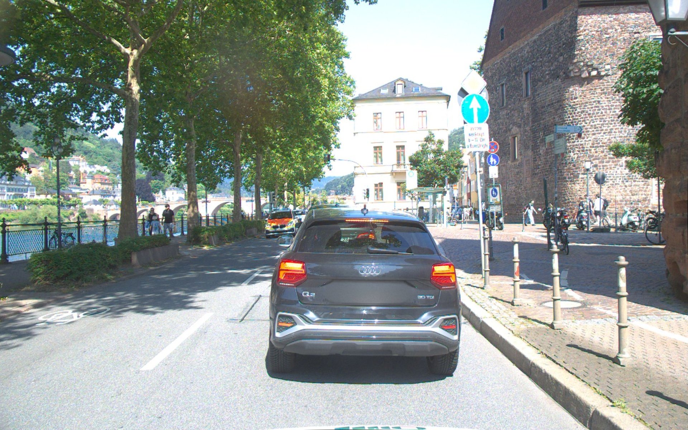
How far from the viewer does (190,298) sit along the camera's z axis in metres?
10.3

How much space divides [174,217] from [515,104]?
30940 millimetres

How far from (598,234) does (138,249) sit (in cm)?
1896

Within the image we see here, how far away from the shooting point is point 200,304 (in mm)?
9429

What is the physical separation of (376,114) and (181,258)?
51824mm

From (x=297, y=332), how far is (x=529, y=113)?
1742 inches

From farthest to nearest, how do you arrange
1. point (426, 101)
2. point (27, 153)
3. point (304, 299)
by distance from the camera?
point (426, 101) > point (27, 153) > point (304, 299)

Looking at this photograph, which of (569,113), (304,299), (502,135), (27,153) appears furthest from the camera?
(502,135)

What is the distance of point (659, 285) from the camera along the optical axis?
919cm

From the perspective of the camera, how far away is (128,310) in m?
9.27

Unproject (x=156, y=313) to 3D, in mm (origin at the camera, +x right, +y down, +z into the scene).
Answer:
(-2950, 1488, 8833)

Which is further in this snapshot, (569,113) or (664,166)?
(569,113)

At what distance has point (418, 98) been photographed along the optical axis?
68367 millimetres

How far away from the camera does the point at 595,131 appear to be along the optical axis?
39020 mm

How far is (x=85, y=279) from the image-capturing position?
13.0 meters

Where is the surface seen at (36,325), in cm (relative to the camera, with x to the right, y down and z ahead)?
(-459, 159, 847)

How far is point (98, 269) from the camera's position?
13.7 meters

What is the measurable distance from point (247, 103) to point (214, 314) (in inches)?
1206

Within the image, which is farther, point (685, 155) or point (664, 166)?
point (664, 166)

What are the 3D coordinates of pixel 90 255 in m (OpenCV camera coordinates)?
(-5.97, 0.96, 13.31)

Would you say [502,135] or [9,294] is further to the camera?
[502,135]

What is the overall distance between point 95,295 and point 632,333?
9729 millimetres

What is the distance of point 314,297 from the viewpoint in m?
4.86
